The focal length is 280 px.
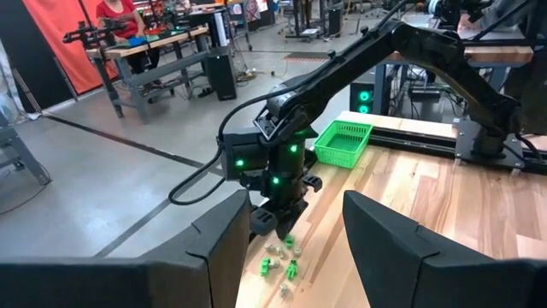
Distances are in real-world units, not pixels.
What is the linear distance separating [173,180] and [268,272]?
2.00m

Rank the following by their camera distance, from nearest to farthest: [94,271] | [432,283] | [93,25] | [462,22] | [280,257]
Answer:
[94,271]
[432,283]
[280,257]
[462,22]
[93,25]

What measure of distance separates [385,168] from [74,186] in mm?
2644

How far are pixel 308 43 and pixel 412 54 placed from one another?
5.79 m

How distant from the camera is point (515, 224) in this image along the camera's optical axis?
19.03 inches

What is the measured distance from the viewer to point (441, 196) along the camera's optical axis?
1.850 ft

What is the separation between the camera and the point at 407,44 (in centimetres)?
39.8

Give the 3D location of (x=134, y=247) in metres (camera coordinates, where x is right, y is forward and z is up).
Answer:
(-0.870, 1.702, -0.565)

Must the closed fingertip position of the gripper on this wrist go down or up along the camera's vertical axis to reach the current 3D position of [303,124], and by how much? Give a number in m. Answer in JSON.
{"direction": "up", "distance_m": 0.063}

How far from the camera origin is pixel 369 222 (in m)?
0.08

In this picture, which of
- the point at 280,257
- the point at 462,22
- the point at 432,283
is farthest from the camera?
the point at 462,22

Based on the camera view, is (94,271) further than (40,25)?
No

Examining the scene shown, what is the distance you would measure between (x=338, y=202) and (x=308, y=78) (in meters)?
0.30

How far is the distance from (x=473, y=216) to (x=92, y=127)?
4.01 metres

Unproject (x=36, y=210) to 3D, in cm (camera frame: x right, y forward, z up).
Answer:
(-186.7, 214.0, -42.6)

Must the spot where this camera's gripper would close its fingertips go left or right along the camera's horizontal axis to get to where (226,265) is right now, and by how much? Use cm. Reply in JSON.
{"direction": "left", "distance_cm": 2.3}

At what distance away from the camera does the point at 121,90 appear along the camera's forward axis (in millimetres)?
3919

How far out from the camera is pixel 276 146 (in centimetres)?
40.4

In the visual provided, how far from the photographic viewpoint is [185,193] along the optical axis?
6.925 feet

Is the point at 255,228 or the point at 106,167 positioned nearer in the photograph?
the point at 255,228

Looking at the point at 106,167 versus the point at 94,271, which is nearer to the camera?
the point at 94,271

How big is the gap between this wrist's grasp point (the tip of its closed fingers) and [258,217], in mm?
326

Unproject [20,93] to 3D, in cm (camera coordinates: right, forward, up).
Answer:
(-353.0, 379.2, 86.6)

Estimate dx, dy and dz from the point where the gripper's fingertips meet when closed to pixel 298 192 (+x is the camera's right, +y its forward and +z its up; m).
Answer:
(0.028, 0.343, -0.041)

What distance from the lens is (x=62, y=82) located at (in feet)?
13.69

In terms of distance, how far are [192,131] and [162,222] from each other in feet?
4.60

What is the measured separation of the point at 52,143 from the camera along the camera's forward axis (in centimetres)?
321.4
